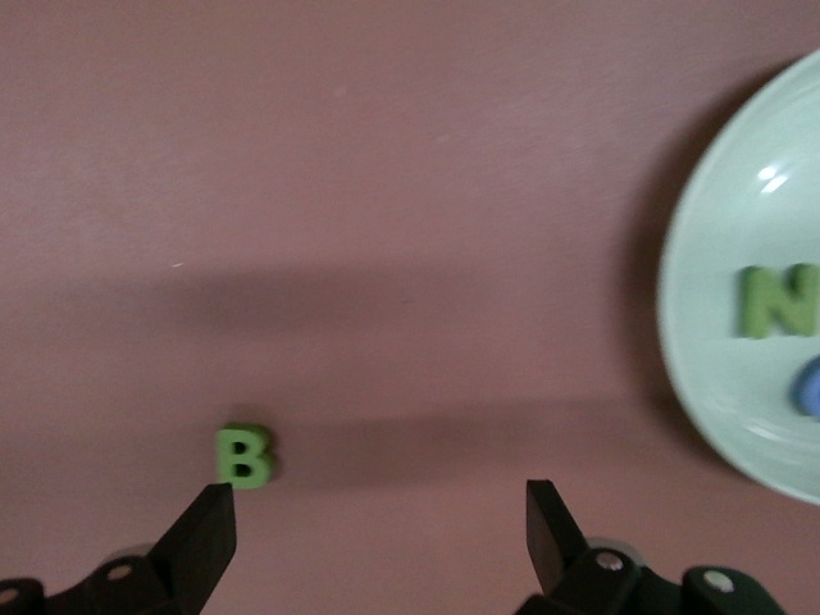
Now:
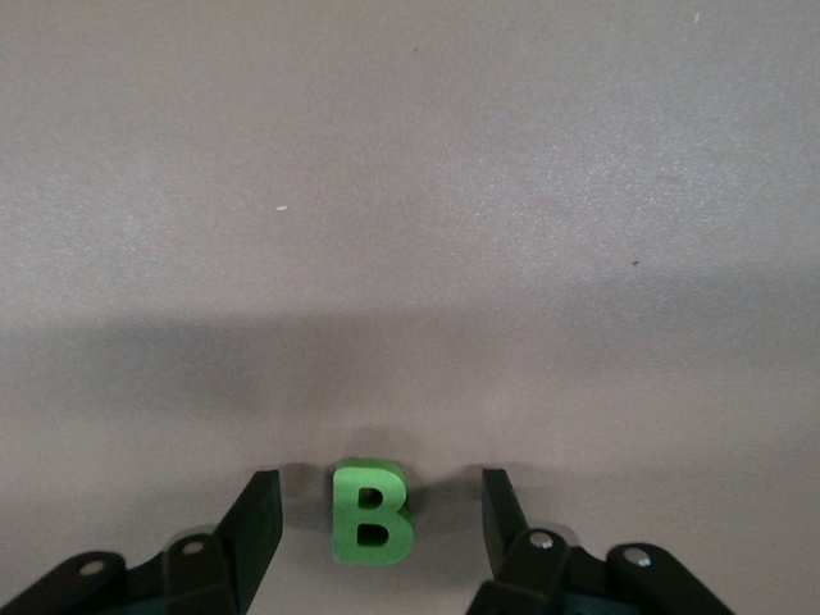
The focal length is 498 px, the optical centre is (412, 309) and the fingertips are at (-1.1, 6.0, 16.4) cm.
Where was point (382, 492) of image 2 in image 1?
[246, 445]
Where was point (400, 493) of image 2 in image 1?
[259, 445]
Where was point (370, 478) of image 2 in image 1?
[239, 436]
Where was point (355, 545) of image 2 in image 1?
[231, 476]
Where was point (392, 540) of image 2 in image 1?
[255, 473]
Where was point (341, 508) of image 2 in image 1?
[221, 453]
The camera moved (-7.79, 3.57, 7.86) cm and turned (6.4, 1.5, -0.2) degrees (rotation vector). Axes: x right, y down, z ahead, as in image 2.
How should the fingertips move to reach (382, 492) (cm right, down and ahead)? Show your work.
In image 1: (246, 445)
Lens distortion: small
With the camera's turn undone = (246, 445) rotated by (-6.4, -1.5, 0.2) degrees = (224, 508)
Parallax in x = 224 - 382 = -158 px
Pixels from centre = 224 - 412 = -188 px
Depth = (focal length * move right - pixels from centre * move ahead) / parallax = (498 * (-7.79) - (-188) * 7.86) / (-158) = (-3879.42 - (-1477.68)) / (-158) = -2401.74 / (-158) = 15.2 cm
Right of the camera = (x - centre x) * depth / focal length = (382 - 412) * 15.2 / 498 = -0.9 cm
Down from the camera = (y - centre y) * depth / focal length = (492 - 309) * 15.2 / 498 = 5.6 cm
From the fingertips = (right, down, depth) - fingertips = (-0.9, 5.6, 15.2) - (-1.1, 6.0, 16.4) = (0.2, -0.4, -1.2) cm
If I closed now, would that point be between the fingertips? yes
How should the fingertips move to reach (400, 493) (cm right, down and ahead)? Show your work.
In image 1: (259, 445)
Lens distortion: small
With the camera's turn undone = (259, 445) rotated by (-6.4, -1.5, 0.2) degrees = (238, 508)
Parallax in x = 238 - 400 = -162 px
Pixels from centre = 238 - 412 = -174 px
Depth = (focal length * move right - pixels from centre * move ahead) / parallax = (498 * (-7.79) - (-174) * 7.86) / (-162) = (-3879.42 - (-1367.64)) / (-162) = -2511.78 / (-162) = 15.5 cm
Right of the camera = (x - centre x) * depth / focal length = (400 - 412) * 15.5 / 498 = -0.4 cm
Down from the camera = (y - centre y) * depth / focal length = (493 - 309) * 15.5 / 498 = 5.7 cm
From the fingertips = (right, down, depth) - fingertips = (-0.4, 5.7, 15.5) - (-1.1, 6.0, 16.4) = (0.7, -0.3, -0.9) cm
If I closed now, would that point be between the fingertips? yes
